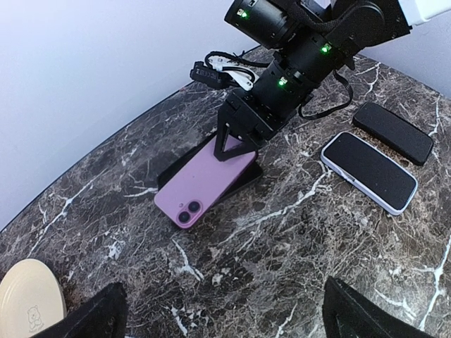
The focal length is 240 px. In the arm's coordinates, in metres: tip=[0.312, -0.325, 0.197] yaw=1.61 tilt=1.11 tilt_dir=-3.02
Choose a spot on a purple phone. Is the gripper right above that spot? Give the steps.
Purple phone: pixel (196, 186)
Spot straight below the gripper: (252, 321)
Gap right in the picture ≈ -0.060 m
Gap up in the picture ≈ 0.164 m
Picture right, in the arm's axes = (cos(yaw), sin(yaw)) = (cos(1.61), sin(1.61)) = (-0.039, 0.999)
Picture up, in the arm's axes = (-sin(yaw), cos(yaw)) = (-0.999, -0.039)
Move = gap right · picture right + gap up · picture up = -0.060 · (-0.039, 0.999) + 0.164 · (-0.999, -0.039) = (-0.161, -0.066) m
Goal = tip + move = (0.312, -0.325) + (-0.161, -0.066) = (0.151, -0.391) m
Length of the move = √((-0.161)² + (-0.066)²) = 0.174 m
Lined up (within 0.02 m)? 0.174 ≥ 0.02, so no
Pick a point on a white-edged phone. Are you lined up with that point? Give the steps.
White-edged phone: pixel (371, 172)
Spot straight below the gripper: (252, 321)
Gap right in the picture ≈ 0.188 m
Gap up in the picture ≈ 0.169 m
Picture right, in the arm's axes = (cos(yaw), sin(yaw)) = (cos(1.61), sin(1.61)) = (-0.039, 0.999)
Picture up, in the arm's axes = (-sin(yaw), cos(yaw)) = (-0.999, -0.039)
Move = gap right · picture right + gap up · picture up = 0.188 · (-0.039, 0.999) + 0.169 · (-0.999, -0.039) = (-0.176, 0.181) m
Goal = tip + move = (0.312, -0.325) + (-0.176, 0.181) = (0.136, -0.144) m
Length of the move = √((-0.176)² + 0.181²) = 0.252 m
Lined up (within 0.02 m)? 0.252 ≥ 0.02, so no
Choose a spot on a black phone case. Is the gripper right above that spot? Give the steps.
Black phone case: pixel (373, 119)
Spot straight below the gripper: (252, 321)
Gap right in the picture ≈ 0.241 m
Gap up in the picture ≈ 0.275 m
Picture right, in the arm's axes = (cos(yaw), sin(yaw)) = (cos(1.61), sin(1.61)) = (-0.039, 0.999)
Picture up, in the arm's axes = (-sin(yaw), cos(yaw)) = (-0.999, -0.039)
Move = gap right · picture right + gap up · picture up = 0.241 · (-0.039, 0.999) + 0.275 · (-0.999, -0.039) = (-0.284, 0.230) m
Goal = tip + move = (0.312, -0.325) + (-0.284, 0.230) = (0.028, -0.095) m
Length of the move = √((-0.284)² + 0.230²) = 0.365 m
Lined up (within 0.02 m)? 0.365 ≥ 0.02, so no
